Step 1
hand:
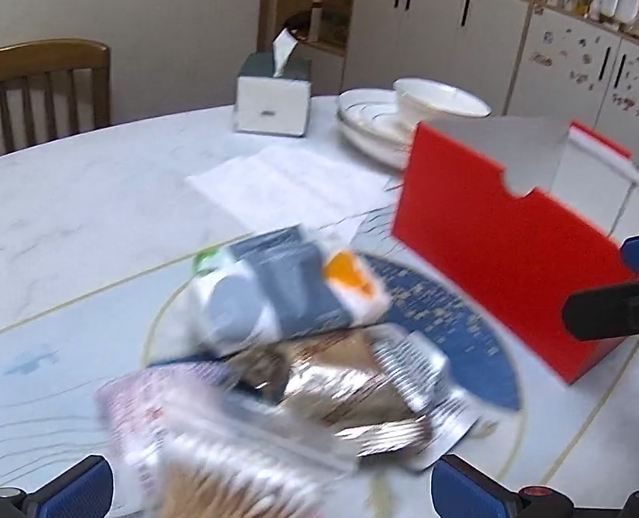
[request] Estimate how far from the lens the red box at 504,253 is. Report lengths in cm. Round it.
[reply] It's about 36 cm away.
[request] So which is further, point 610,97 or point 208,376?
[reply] point 610,97
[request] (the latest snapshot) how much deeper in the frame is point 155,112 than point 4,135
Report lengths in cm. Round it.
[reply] 28 cm.
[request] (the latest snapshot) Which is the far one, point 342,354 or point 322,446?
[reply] Point 342,354 is deeper.
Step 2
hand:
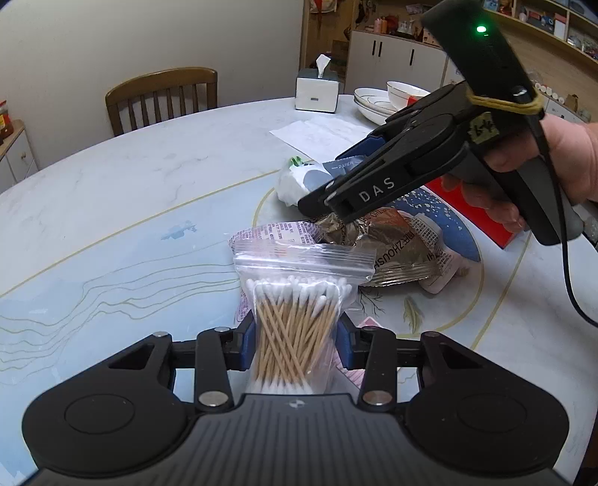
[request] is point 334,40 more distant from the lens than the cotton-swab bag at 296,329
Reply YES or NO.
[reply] YES
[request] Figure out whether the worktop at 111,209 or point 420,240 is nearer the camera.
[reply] Point 420,240, it seems.
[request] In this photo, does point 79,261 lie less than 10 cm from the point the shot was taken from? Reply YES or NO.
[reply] NO
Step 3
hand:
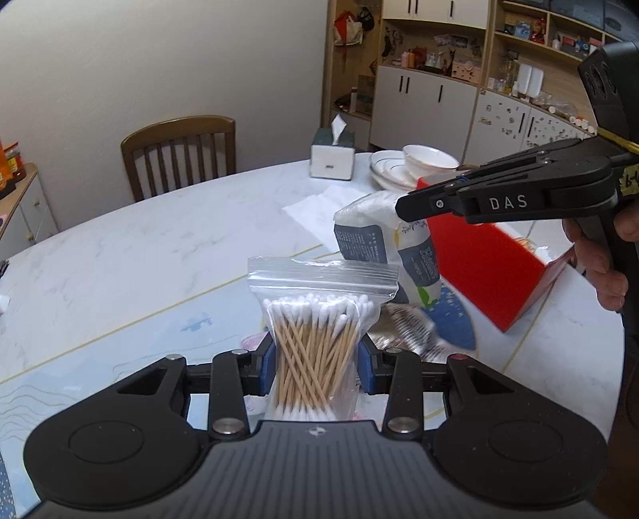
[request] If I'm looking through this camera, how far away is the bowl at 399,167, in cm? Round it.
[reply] It's about 58 cm away.
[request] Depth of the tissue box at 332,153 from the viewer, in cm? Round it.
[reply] 57 cm, roughly.
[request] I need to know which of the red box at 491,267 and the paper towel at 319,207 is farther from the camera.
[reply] The more distant is the paper towel.
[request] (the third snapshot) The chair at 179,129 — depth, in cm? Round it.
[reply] It's 96 cm away.
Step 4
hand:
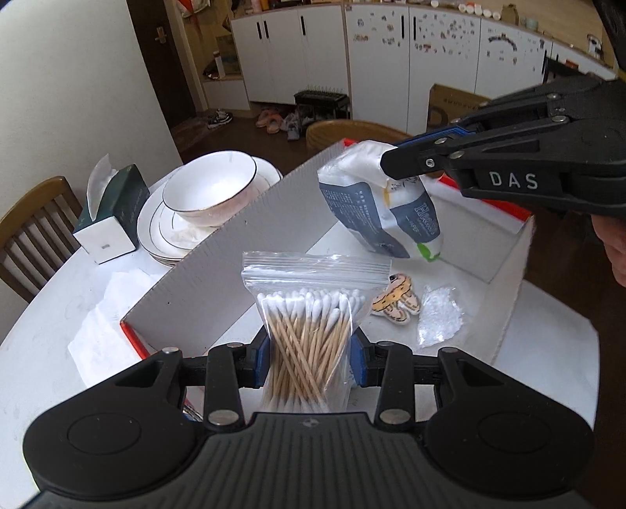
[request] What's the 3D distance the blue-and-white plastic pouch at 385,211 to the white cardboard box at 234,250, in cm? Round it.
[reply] Estimated: 13 cm.
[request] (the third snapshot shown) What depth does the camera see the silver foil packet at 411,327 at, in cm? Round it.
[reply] Its depth is about 28 cm.
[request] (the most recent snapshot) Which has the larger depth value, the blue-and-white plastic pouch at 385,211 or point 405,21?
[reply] Point 405,21 is the farther one.
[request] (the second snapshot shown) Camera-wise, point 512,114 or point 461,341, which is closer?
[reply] Point 512,114 is in front.
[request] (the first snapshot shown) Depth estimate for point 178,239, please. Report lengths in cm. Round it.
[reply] Point 178,239 sits about 40 cm away.
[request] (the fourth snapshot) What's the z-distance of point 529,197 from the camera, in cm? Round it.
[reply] Roughly 8 cm.
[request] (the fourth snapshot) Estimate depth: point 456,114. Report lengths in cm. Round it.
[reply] Point 456,114 sits about 130 cm away.
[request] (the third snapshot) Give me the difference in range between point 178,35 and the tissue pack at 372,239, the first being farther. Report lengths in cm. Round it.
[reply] It's 52 cm farther away.
